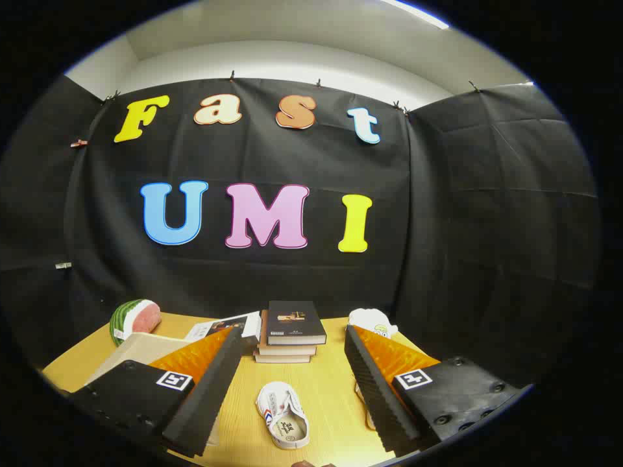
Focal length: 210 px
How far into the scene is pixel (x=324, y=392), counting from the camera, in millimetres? I'd say 384 millimeters.
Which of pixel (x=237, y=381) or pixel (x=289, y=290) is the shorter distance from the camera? It looks like pixel (x=237, y=381) is nearer.
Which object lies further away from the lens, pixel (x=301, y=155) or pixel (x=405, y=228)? pixel (x=405, y=228)
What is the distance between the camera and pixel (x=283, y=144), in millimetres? The depth is 932 millimeters.
